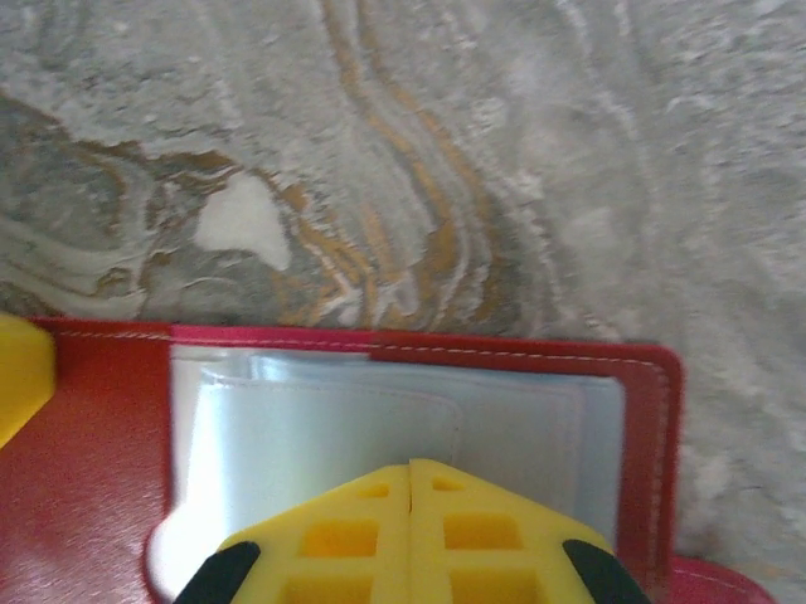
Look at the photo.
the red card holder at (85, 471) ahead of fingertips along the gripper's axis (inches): 0.6
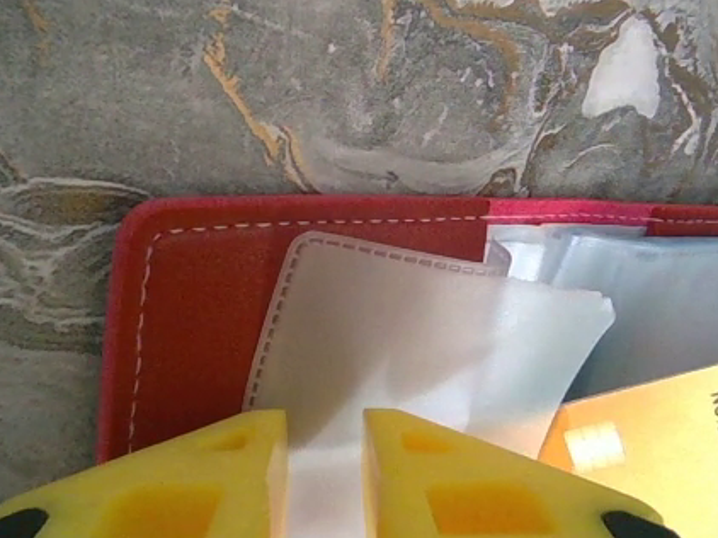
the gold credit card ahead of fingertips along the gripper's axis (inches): 0.4
